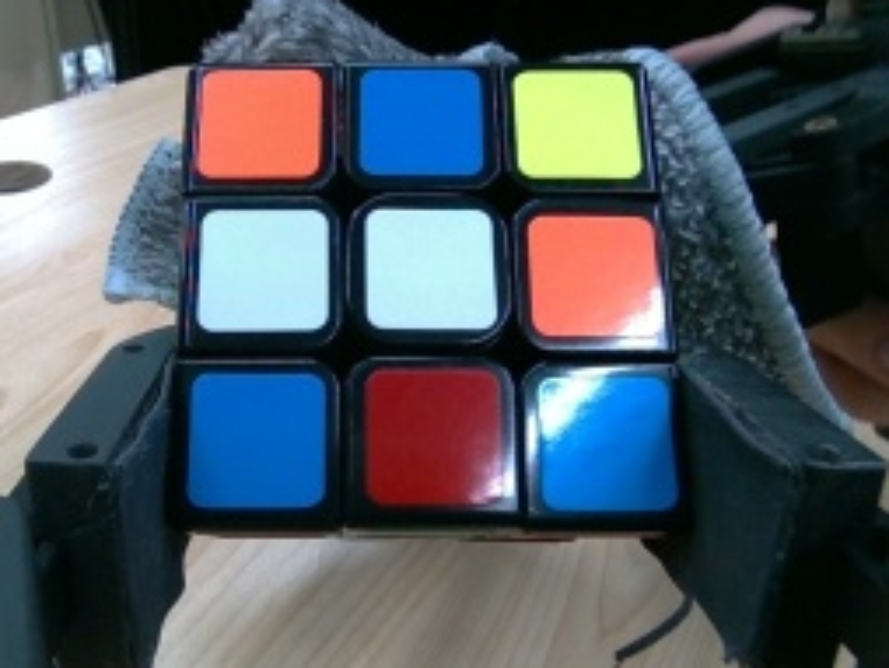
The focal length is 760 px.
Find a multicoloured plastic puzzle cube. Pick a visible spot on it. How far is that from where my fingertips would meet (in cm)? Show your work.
Where the fingertips would meet: at (403, 384), depth: about 11.2 cm
Multicoloured plastic puzzle cube: at (425, 375), depth: about 8.7 cm
Forward = object depth - fingertip depth = 8.7 - 11.2 = -2.5 cm
Right of the fingertips: about 0.0 cm
Down from the fingertips: about -0.1 cm
Distance = sqrt(forward^2 + right^2 + down^2) = sqrt((-2.5)^2 + 0.0^2 + (-0.1)^2) = 2.5 cm
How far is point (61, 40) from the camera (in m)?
1.78
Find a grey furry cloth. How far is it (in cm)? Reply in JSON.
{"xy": [740, 316], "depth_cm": 13.0}
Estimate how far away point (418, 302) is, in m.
0.09
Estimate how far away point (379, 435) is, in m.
0.09
